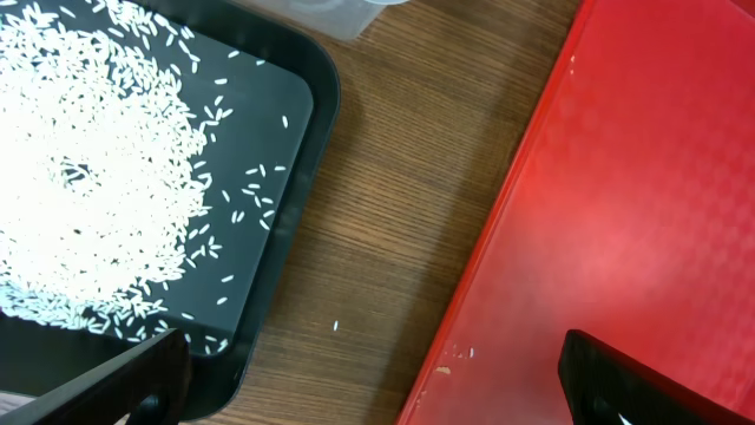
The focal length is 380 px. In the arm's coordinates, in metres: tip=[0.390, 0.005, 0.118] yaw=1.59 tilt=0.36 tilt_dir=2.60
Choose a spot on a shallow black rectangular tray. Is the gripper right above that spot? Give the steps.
Shallow black rectangular tray: at (48, 354)
Going straight down, the gripper lands at: (334, 239)
Gap right in the image ≈ -0.141 m
Gap up in the image ≈ -0.050 m
Image right, in the arm's axes = (cos(yaw), sin(yaw)) = (cos(1.59), sin(1.59)) = (-0.019, 1.000)
Image up, in the arm's axes = (-sin(yaw), cos(yaw)) = (-1.000, -0.019)
Move = gap right × image right + gap up × image up = -0.141 × (-0.019, 1.000) + (-0.050) × (-1.000, -0.019) = (0.053, -0.140) m
Target = tip + move = (0.390, 0.005) + (0.053, -0.140) = (0.443, -0.135) m
Distance to move = √(0.053² + (-0.140)²) = 0.150 m
Lined up (within 0.02 m)? 0.150 ≥ 0.02, so no
